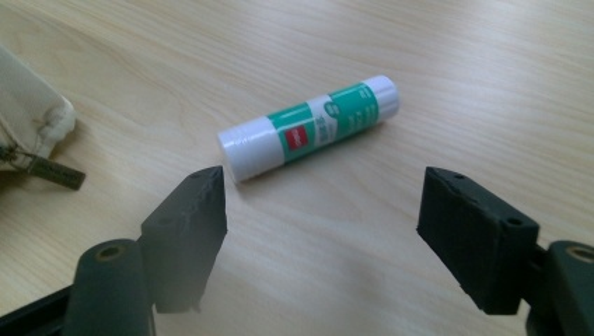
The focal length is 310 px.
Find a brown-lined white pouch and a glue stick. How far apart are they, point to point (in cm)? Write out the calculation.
Brown-lined white pouch: pixel (38, 115), depth ≈ 14.1 cm
Glue stick: pixel (265, 143), depth ≈ 14.2 cm
Difference across the image ≈ 10.7 cm
Depth difference = 14.2 − 14.1 = 0.1 cm
Straight-line distance = √(difference across the image² + depth difference²) = √(10.7² + 0.1²) = 10.7 cm
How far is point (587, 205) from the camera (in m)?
0.160
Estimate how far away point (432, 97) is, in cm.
19.6
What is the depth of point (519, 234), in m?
0.065
